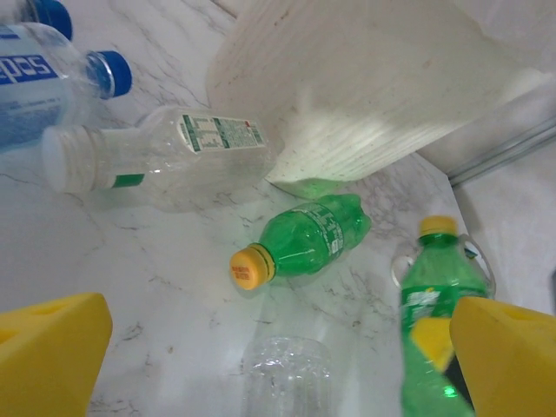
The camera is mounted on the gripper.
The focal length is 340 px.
If the white-capped bottle seen at (184,154) is the target, which direction of camera turn would correct the aim, left or right? Answer: left
With x increasing rightward in the image, would sorting the list [the blue-capped bottle seen at (53,84), the green bottle seen at (311,234)] by ascending x leave it unchanged? Answer: yes
Suppose a robot drags the blue-capped bottle seen at (53,84) a little to the right. Relative to the image, is that toward the centre or away from the centre? Answer: toward the centre
Using a depth slice that isolates whichever of the green bottle seen at (311,234) and the blue-capped bottle seen at (53,84) is nearer, would the slice exclude the blue-capped bottle seen at (53,84)? Answer: no
If you stuck a marker halfway between the green bottle seen at (311,234) and the white-capped bottle seen at (184,154), which side of the marker would the green bottle seen at (311,234) be on, left or right? Answer: right
